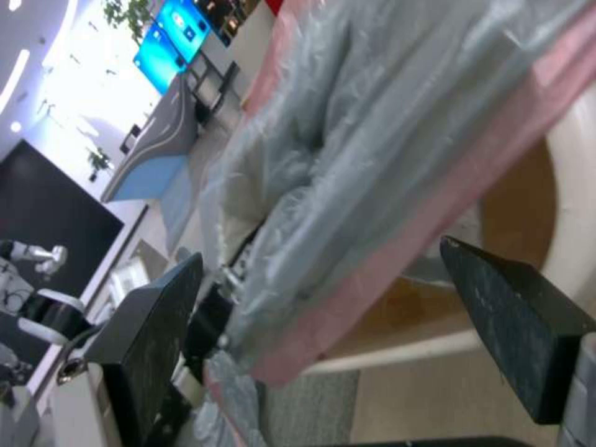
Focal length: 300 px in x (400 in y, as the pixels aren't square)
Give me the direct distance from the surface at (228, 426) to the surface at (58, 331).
212.8 cm
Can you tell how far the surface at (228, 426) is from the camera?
73.1 cm
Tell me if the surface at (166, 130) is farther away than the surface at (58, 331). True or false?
true
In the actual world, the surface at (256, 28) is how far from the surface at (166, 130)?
530.2 cm
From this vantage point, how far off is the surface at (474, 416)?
46.1 cm
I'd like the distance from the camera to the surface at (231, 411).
72.5 cm
